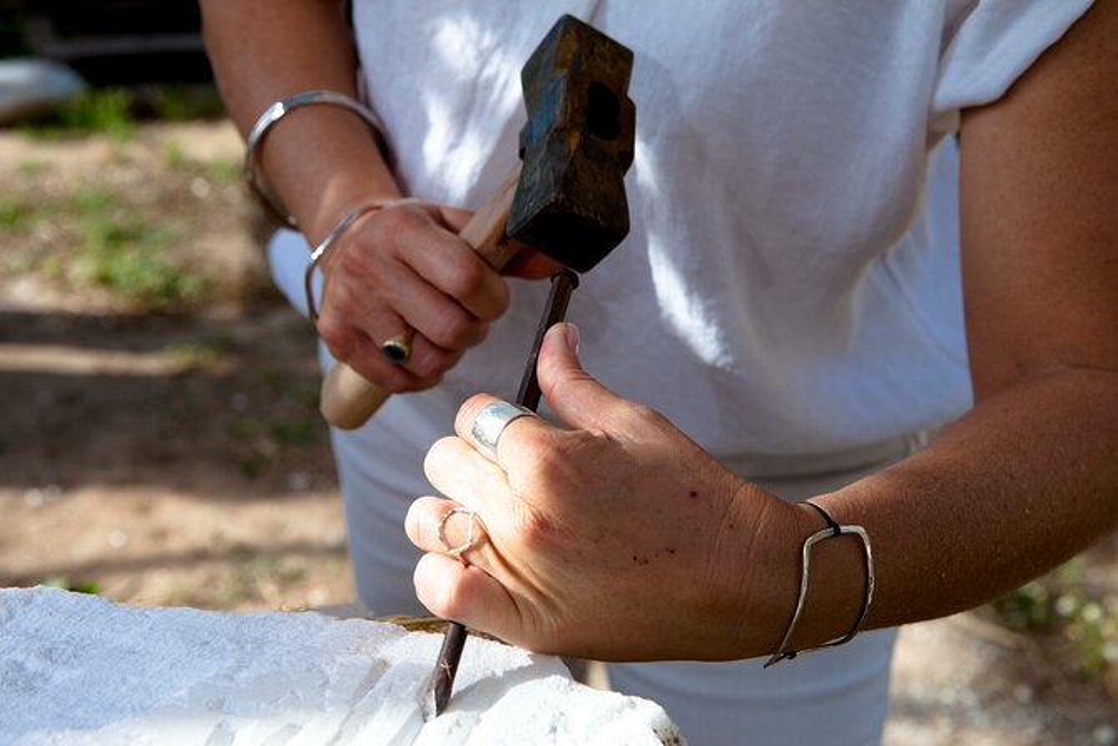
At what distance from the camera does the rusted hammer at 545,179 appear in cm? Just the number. 88.8
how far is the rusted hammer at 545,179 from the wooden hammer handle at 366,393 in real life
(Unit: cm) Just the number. 19.0
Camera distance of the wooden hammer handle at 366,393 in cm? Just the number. 102.9
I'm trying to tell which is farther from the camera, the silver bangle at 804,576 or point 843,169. point 843,169
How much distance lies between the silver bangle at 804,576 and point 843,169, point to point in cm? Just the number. 23.4
